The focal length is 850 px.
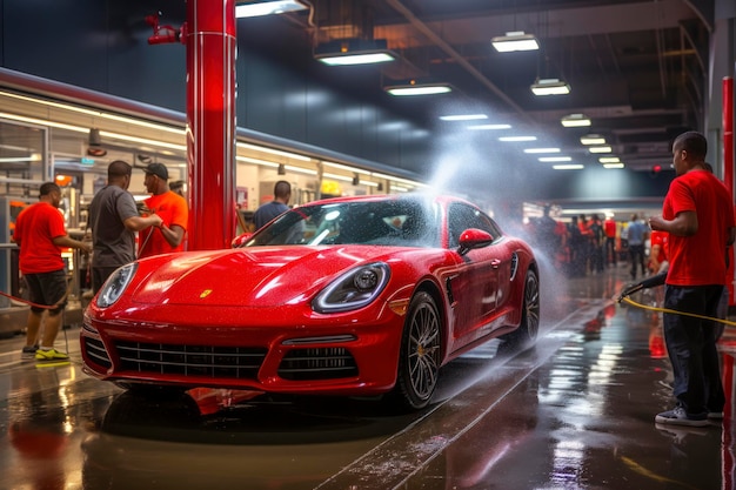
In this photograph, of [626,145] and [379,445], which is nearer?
[379,445]

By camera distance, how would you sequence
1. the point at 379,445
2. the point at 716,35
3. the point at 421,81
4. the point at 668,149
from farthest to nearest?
the point at 668,149, the point at 421,81, the point at 716,35, the point at 379,445

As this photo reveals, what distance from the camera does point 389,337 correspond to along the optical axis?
4.27 m

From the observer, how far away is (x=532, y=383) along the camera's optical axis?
5.63 metres

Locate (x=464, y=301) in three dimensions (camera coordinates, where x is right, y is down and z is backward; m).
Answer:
(0.62, 0.36, -5.40)

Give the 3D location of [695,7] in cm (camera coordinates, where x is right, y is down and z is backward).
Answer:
(501, -364, -1302)

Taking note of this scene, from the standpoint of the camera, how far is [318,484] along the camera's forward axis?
3357mm

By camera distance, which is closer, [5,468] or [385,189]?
[5,468]

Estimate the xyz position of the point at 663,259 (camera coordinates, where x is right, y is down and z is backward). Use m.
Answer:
(3.60, 0.17, -10.35)

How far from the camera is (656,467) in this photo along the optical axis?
11.9 feet

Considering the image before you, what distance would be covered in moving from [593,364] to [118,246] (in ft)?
12.6

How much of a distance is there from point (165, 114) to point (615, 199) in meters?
33.2

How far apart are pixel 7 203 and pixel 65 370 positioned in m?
3.71

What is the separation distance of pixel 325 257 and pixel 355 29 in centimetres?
1084

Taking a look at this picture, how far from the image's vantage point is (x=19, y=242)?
7.85 m

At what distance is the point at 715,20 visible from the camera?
12.7 metres

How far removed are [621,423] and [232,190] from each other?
3.94m

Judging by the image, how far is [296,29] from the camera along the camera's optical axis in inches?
579

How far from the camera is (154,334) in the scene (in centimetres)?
418

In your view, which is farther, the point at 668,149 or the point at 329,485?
the point at 668,149

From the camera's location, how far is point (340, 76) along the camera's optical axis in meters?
17.3

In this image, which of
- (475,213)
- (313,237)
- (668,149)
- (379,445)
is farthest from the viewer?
(668,149)

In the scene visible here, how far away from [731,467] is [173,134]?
1036cm
